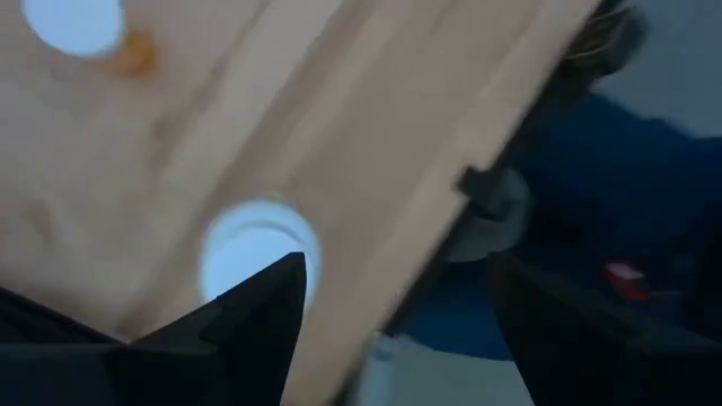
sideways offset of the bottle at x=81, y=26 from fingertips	Left 15.8 cm.
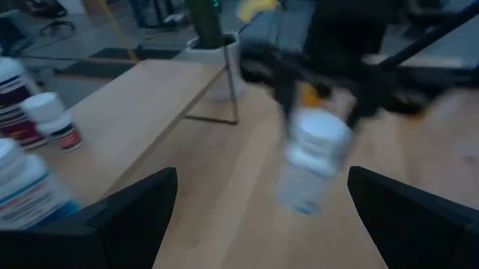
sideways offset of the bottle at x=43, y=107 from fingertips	Left 22.5 cm.
